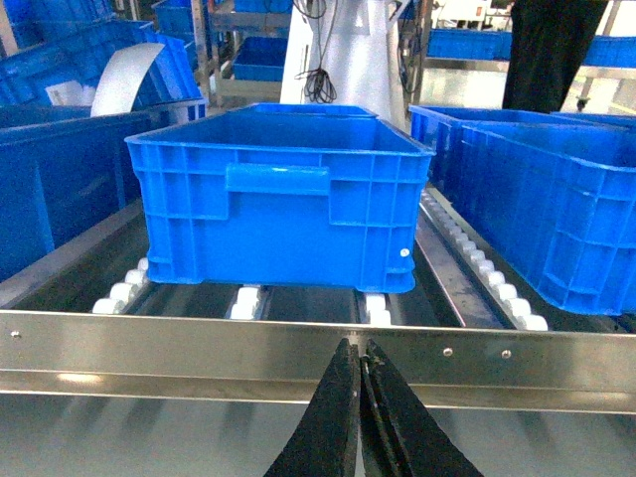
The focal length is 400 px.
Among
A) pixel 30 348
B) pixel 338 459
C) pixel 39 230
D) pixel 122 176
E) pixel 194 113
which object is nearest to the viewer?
pixel 338 459

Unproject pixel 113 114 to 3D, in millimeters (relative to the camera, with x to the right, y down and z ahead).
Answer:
(-347, -218, 650)

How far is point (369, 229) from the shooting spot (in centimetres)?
43.1

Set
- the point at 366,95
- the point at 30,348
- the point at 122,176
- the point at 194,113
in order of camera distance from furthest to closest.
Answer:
the point at 366,95 > the point at 194,113 > the point at 122,176 > the point at 30,348

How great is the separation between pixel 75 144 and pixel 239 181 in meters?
0.314

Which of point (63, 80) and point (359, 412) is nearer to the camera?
point (359, 412)

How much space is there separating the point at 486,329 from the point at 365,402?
0.323 metres

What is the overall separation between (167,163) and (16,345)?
8.91 inches

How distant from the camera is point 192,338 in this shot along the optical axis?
14.77 inches

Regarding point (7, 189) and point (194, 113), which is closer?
point (7, 189)

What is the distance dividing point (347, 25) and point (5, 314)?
1.553 m

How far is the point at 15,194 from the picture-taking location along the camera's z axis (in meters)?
0.445

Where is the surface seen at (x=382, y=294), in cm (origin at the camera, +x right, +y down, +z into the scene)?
(6.5, 5.5, 47.1)

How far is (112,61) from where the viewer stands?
2.406 feet

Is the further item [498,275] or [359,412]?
[498,275]

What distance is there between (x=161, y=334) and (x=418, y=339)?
0.241 meters

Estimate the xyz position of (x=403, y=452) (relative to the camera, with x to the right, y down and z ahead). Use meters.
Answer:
(0.013, 0.033, 0.065)

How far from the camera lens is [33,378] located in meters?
0.400

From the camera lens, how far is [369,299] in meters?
0.461

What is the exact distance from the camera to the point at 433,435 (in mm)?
69

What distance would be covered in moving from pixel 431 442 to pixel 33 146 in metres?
0.558

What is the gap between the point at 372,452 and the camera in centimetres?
8.1

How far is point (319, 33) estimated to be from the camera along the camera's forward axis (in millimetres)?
1553
